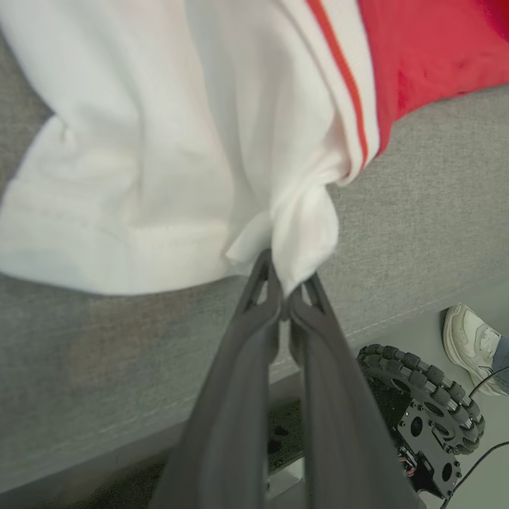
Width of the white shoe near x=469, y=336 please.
It's about 129 millimeters across.
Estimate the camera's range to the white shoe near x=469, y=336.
I'd say 690 millimeters.
